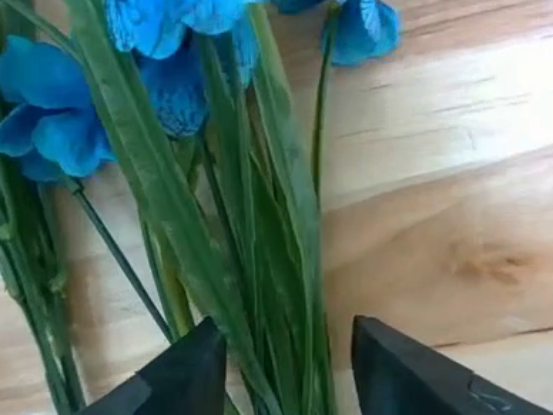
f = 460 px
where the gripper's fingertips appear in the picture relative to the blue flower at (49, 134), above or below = Below
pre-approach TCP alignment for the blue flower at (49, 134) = Left: 0.05 metres and up: 0.05 metres
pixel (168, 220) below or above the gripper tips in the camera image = Above
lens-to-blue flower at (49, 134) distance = 0.10 metres
